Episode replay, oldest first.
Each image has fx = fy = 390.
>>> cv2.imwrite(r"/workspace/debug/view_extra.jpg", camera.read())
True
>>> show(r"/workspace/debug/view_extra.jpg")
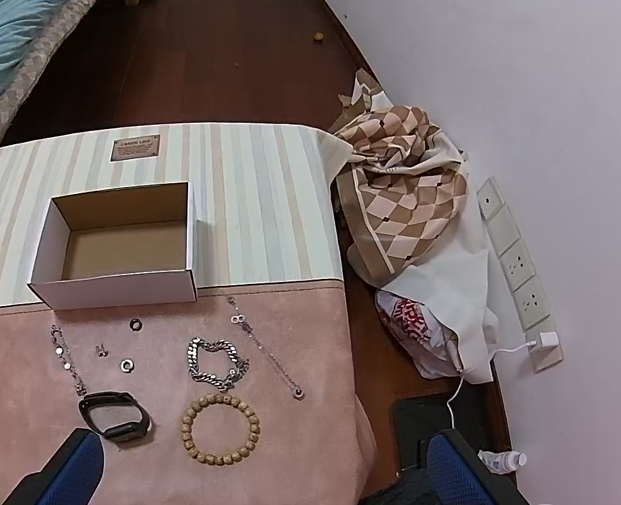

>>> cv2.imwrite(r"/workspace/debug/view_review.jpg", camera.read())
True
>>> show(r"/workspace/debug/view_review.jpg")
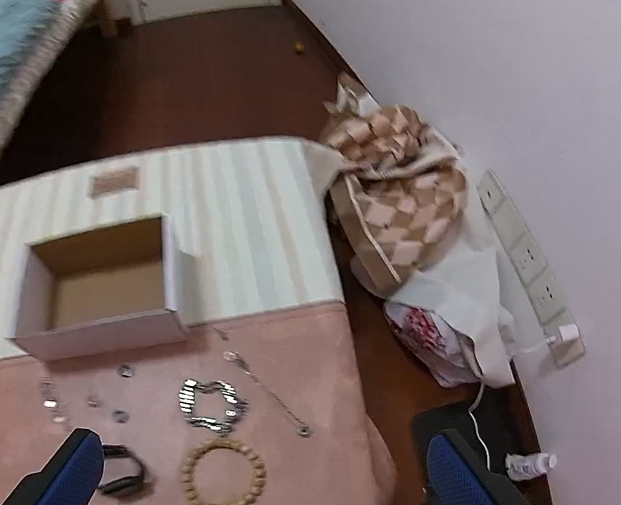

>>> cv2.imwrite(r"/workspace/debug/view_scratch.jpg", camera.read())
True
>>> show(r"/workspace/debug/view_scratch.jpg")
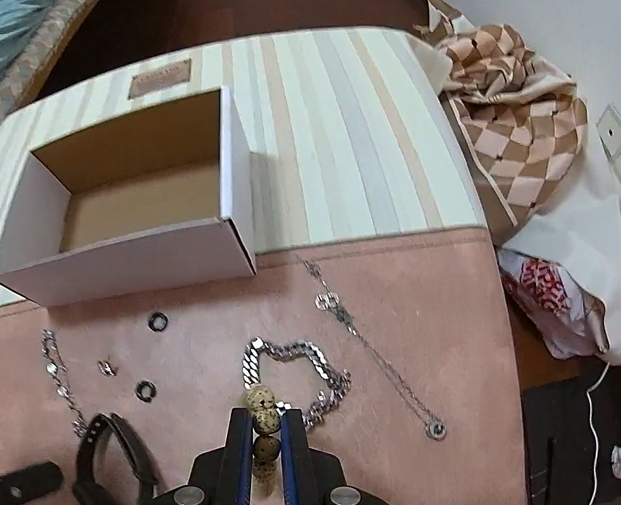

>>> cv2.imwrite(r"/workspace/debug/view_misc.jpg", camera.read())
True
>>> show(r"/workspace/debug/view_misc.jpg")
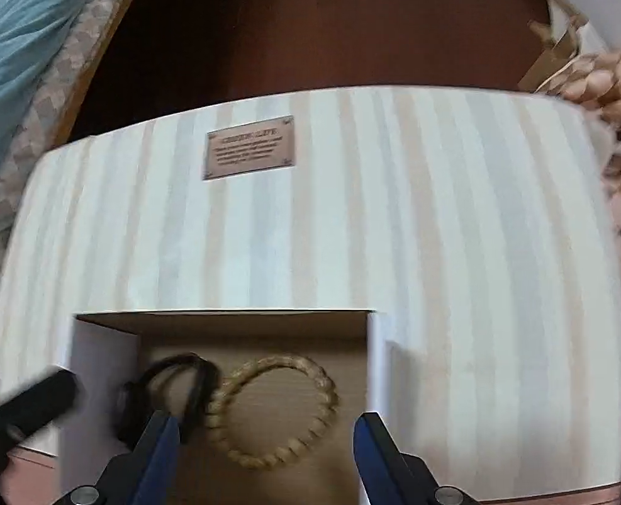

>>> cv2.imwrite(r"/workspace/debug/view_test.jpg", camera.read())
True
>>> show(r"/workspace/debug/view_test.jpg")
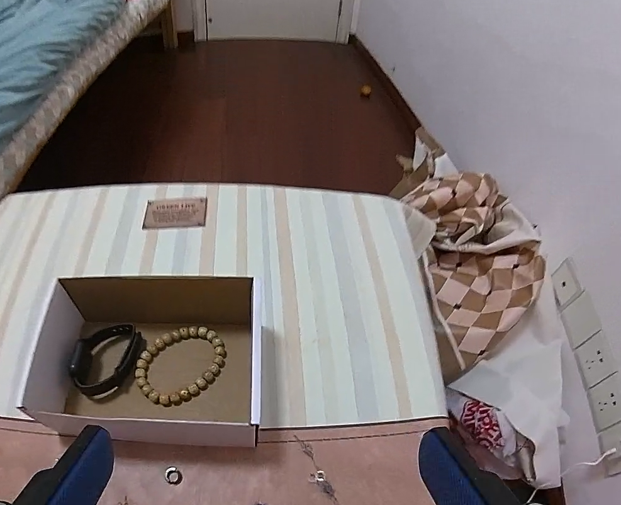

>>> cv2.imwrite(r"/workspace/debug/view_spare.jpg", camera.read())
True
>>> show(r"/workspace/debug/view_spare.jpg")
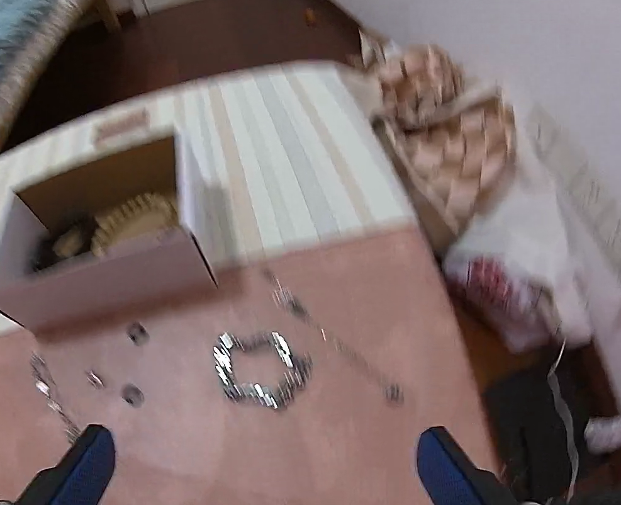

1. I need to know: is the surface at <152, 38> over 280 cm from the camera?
No
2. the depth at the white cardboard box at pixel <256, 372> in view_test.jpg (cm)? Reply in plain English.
The white cardboard box at pixel <256, 372> in view_test.jpg appears at a camera distance of 25.0 cm.
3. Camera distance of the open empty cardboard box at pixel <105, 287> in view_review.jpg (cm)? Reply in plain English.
The open empty cardboard box at pixel <105, 287> in view_review.jpg sits 40.7 cm from the camera.
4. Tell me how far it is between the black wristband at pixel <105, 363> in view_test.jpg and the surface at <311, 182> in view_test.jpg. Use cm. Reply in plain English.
The direct distance between the black wristband at pixel <105, 363> in view_test.jpg and the surface at <311, 182> in view_test.jpg works out to 99.4 cm.
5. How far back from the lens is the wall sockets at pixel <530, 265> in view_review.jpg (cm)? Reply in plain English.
Looking through the camera, the wall sockets at pixel <530, 265> in view_review.jpg is about 71.5 cm away.
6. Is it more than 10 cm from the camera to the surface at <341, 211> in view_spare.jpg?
Yes
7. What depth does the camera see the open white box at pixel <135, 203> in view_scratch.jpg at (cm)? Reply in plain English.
Looking through the camera, the open white box at pixel <135, 203> in view_scratch.jpg is about 29.8 cm away.
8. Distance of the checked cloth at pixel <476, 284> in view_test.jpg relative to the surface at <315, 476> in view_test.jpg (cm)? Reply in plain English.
A string stretched from the surface at <315, 476> in view_test.jpg to the checked cloth at pixel <476, 284> in view_test.jpg would measure 60.0 cm.
